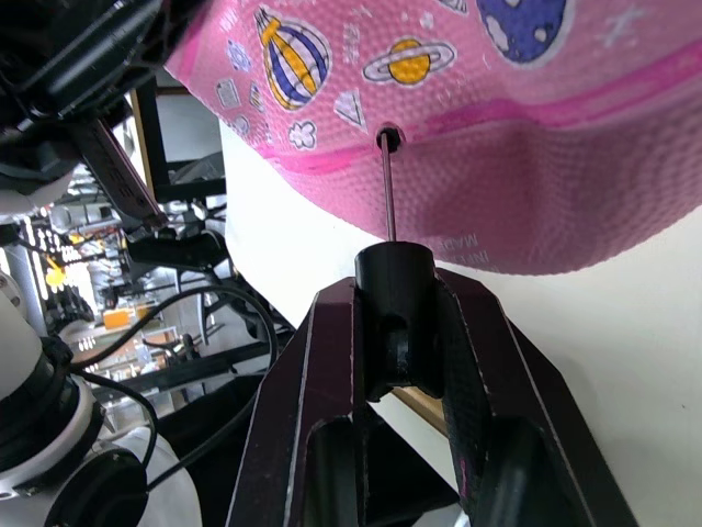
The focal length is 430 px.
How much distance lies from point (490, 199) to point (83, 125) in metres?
0.110

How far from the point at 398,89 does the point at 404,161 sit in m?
0.018

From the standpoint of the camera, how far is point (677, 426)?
138mm

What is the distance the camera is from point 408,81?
0.296ft

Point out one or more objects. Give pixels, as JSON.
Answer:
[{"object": "black needle holder", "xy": [394, 303]}]

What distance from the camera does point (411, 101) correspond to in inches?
3.65

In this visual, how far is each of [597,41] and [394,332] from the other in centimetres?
5.7

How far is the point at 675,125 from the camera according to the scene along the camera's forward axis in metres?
0.059

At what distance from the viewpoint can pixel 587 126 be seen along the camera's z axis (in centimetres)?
6.4

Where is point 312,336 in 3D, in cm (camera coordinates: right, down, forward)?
(-0.7, 1.3, 7.1)

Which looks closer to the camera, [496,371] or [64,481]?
[496,371]

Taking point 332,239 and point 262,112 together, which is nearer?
point 262,112

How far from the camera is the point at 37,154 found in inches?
4.38

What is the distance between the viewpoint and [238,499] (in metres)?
0.053

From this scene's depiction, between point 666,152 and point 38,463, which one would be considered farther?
point 38,463

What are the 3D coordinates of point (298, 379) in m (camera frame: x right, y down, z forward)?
(-0.008, 0.018, 0.064)

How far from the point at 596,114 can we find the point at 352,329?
0.050 metres

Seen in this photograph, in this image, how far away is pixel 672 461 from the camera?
14.1cm
